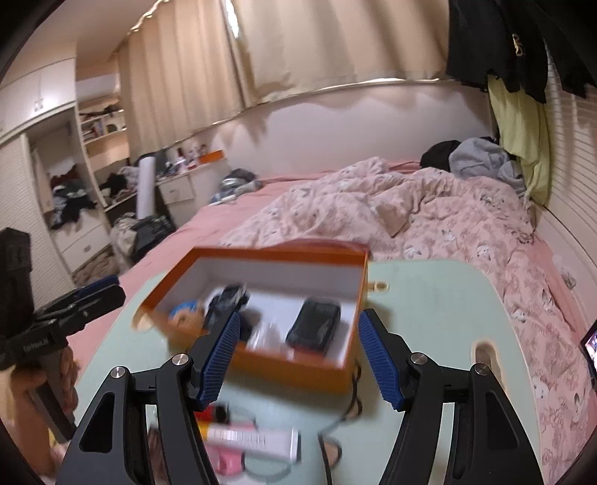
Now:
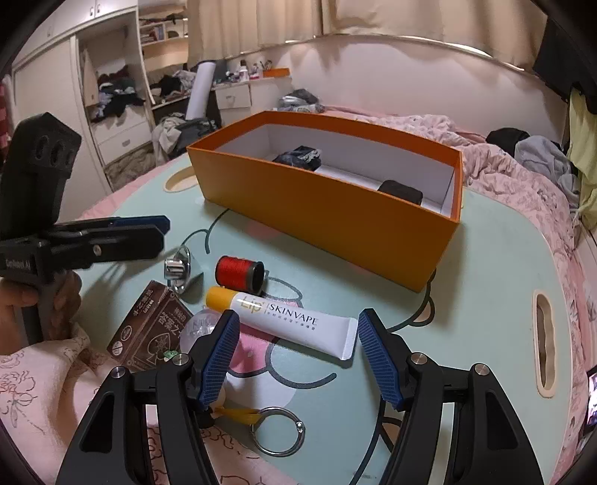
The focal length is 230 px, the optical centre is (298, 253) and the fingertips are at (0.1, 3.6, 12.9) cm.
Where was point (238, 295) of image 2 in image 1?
[210, 426]
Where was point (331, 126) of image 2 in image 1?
[253, 256]
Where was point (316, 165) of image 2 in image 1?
[245, 300]
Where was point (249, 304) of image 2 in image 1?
[219, 434]
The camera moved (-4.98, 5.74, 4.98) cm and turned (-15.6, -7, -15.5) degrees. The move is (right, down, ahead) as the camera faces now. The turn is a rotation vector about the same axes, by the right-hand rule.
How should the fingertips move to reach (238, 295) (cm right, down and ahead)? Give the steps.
Same point in image 1: (210, 426)
Lens distortion: too large to triangulate
Depth by eye ≈ 13.6 cm
Right of the camera = (x − centre x) × depth ÷ focal length = (238 − 298) × 13.6 ÷ 230 = -3.5 cm
Down from the camera = (y − centre y) × depth ÷ focal length = (295 − 253) × 13.6 ÷ 230 = 2.5 cm
Offset = (right, down, depth) − fingertips = (-3.5, 2.5, 13.6) − (0.1, 3.6, 12.9) = (-3.6, -1.1, 0.7) cm
Between the fingers? maybe
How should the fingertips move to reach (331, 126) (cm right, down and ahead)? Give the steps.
Same point in image 1: (253, 256)
Lens distortion: too large to triangulate
Depth by eye ≈ 22.6 cm
Right of the camera ≈ 3.7 cm
Down from the camera ≈ -14.1 cm
Offset = (right, down, depth) − fingertips = (3.7, -14.1, 22.6) − (0.1, 3.6, 12.9) = (3.6, -17.7, 9.7) cm
Between the fingers? no
